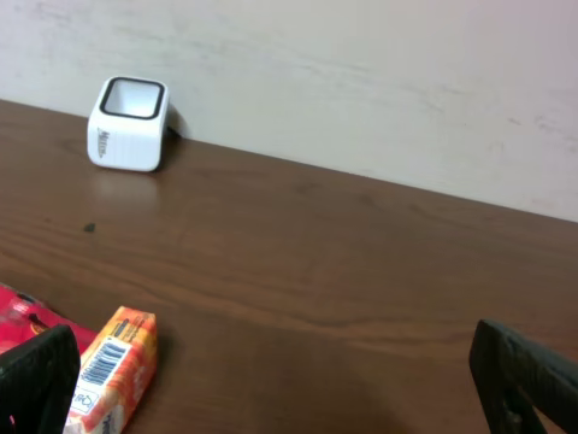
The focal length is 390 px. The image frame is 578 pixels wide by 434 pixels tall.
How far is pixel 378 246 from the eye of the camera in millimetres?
447

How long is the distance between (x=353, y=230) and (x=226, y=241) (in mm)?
153

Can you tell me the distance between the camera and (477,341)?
9.7 cm

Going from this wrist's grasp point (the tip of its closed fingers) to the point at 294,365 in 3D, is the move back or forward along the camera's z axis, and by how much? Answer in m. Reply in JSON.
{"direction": "forward", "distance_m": 0.196}

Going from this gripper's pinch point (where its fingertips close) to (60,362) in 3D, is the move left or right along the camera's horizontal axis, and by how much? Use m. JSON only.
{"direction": "left", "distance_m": 0.046}

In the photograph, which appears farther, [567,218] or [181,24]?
[567,218]

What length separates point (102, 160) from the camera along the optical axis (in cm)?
46.3

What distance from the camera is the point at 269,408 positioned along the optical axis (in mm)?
258

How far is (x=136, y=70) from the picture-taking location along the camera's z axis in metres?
0.551

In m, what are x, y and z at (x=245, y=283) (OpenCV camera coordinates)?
(-0.040, 0.061, 0.354)

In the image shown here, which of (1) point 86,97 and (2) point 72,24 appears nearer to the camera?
(2) point 72,24

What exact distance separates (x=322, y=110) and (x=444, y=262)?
262mm

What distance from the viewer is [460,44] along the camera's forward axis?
0.498 meters

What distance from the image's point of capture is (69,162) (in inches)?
18.67

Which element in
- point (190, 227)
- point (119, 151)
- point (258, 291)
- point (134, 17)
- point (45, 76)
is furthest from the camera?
point (45, 76)

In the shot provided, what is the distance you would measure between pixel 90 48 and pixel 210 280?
16.30 inches

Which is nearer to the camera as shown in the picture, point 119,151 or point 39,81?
point 119,151

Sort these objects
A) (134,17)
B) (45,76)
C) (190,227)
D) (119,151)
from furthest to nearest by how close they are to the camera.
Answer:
(45,76), (134,17), (119,151), (190,227)

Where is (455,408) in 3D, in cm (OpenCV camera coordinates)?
(12.1, 13.9, 28.8)

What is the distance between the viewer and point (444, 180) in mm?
590

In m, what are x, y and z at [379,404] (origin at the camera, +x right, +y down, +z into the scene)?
(0.064, 0.132, 0.278)

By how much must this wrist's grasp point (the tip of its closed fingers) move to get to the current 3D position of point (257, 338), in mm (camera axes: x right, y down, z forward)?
(-20, 60, 210)

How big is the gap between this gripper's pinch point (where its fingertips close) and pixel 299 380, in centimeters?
20.3

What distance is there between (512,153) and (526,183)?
56 millimetres

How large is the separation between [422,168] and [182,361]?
448mm

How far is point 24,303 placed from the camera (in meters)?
0.252

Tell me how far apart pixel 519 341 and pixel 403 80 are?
498mm
